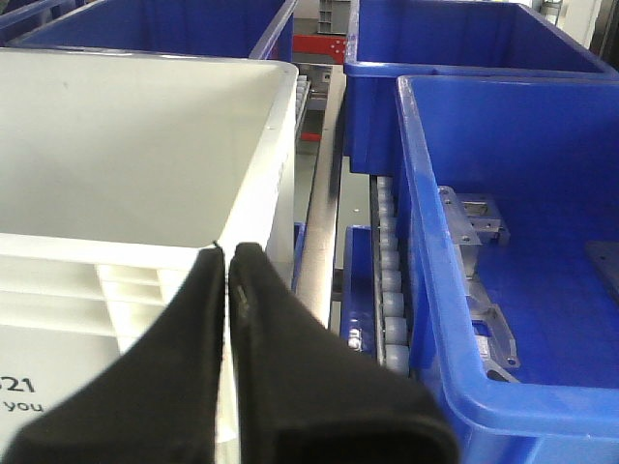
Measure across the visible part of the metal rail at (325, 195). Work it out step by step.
Actual size ≈ 3.7 cm
Edge pixels: (311, 194), (339, 196)
Apparent size = √((339 − 311)² + (196 − 194)²) = 28 px
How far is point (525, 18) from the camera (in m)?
0.89
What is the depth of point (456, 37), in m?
0.97
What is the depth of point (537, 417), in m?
0.22
